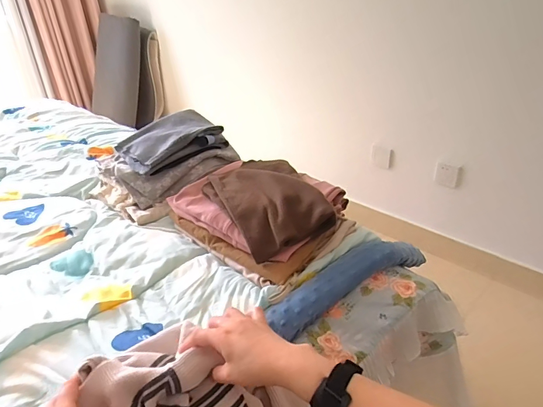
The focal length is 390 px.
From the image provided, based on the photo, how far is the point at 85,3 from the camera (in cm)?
238.9

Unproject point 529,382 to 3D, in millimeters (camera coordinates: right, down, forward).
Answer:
(955, 665, 1444)

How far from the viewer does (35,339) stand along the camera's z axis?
1.888 ft

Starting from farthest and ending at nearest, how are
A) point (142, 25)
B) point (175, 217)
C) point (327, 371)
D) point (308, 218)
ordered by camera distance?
1. point (142, 25)
2. point (175, 217)
3. point (308, 218)
4. point (327, 371)

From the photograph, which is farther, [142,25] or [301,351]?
[142,25]

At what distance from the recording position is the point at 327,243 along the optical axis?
2.381 ft

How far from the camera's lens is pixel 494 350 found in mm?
1498

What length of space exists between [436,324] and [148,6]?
2.297 meters

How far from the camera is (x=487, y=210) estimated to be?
1.327 m

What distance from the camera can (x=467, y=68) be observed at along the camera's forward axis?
1112 mm

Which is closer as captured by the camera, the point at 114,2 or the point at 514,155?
the point at 514,155

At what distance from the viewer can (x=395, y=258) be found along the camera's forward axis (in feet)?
2.405

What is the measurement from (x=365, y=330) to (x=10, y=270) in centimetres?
66.8

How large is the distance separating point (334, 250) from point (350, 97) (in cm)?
108.2

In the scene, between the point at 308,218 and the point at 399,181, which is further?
the point at 399,181

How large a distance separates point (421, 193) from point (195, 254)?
1.103 metres

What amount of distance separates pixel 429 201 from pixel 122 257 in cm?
121.4

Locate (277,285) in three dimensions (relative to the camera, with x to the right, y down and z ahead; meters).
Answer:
(0.011, 0.136, 0.640)

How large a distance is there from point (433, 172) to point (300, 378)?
3.998 feet

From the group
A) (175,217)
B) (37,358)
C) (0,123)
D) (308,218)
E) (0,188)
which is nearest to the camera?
(37,358)

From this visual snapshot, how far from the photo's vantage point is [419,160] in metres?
1.466

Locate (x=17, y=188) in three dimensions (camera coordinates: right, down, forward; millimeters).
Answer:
(-676, -40, 1023)

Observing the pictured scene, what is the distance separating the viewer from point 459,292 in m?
1.532
